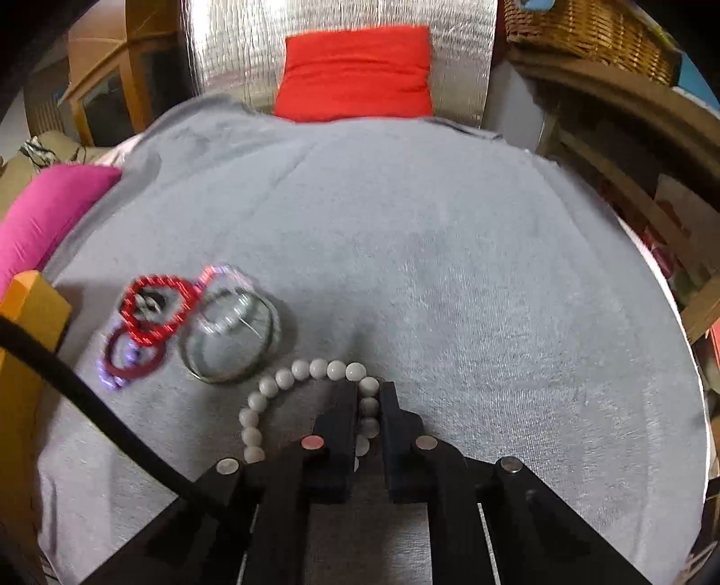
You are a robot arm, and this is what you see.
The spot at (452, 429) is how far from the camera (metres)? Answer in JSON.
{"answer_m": 0.124}
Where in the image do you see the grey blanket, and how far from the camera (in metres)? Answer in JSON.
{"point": [405, 234], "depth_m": 0.207}
